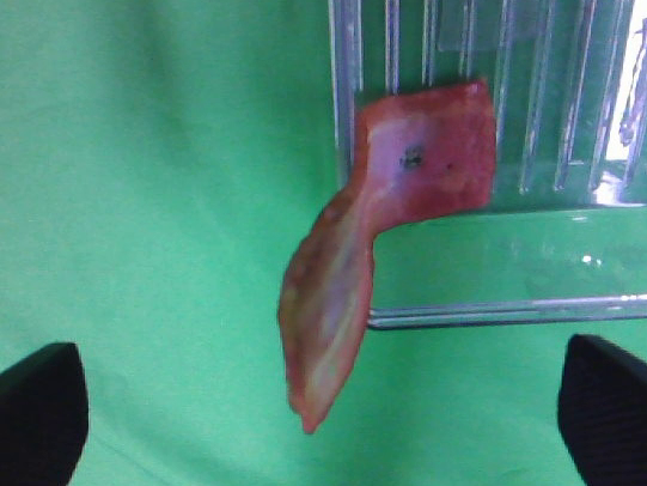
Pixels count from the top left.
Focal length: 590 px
What distance separates the spot at 90,436 from the camera?
a) 9.9 inches
b) 4.5 inches
c) 0.9 inches
d) 2.0 inches
a) 9.9 inches

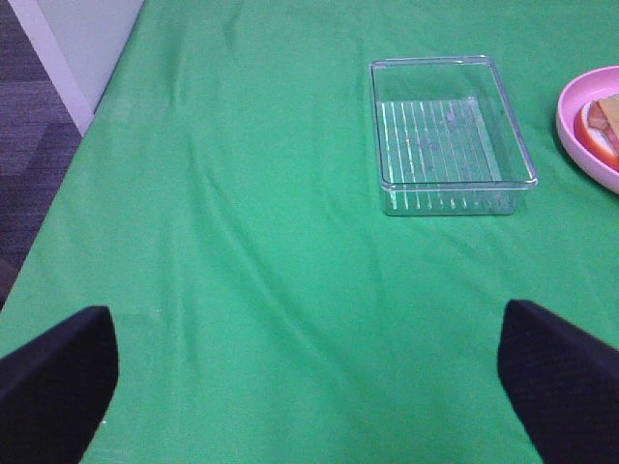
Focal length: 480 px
What distance separates the spot at 474,434 from the camera?
a) 6.1 inches
b) 8.9 inches
c) 4.2 inches
d) 13.0 inches
d) 13.0 inches

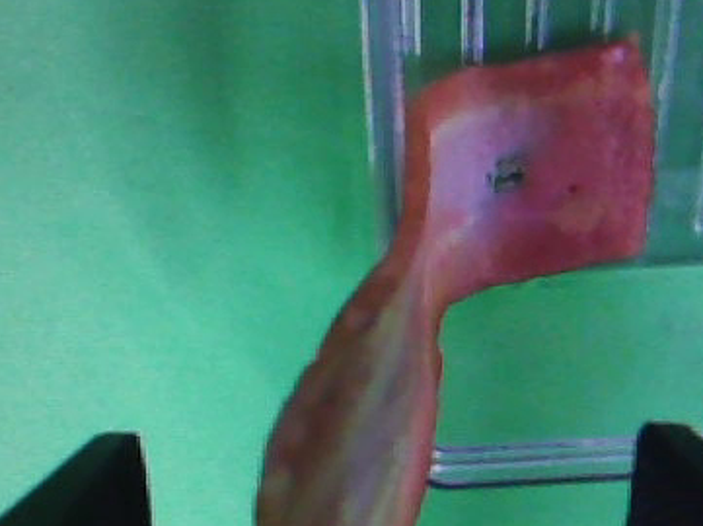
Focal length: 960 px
What distance separates the spot at 37,412 from the camera?
a) 14.8 inches
b) 8.0 inches
b) 8.0 inches

